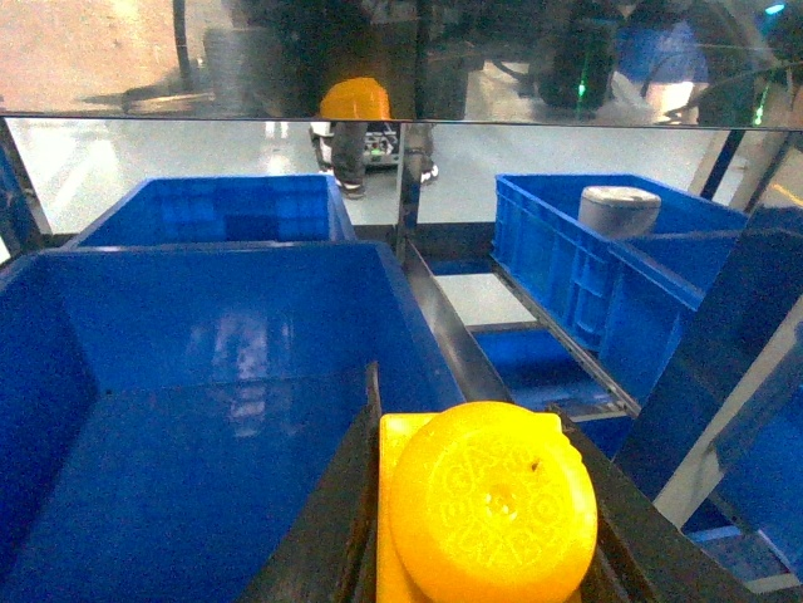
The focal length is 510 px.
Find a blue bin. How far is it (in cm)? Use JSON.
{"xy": [269, 207], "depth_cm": 94.0}
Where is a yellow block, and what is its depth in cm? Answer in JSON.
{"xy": [489, 505], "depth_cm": 6.4}
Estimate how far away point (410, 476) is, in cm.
7.0
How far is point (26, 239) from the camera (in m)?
0.84
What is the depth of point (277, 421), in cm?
54.3
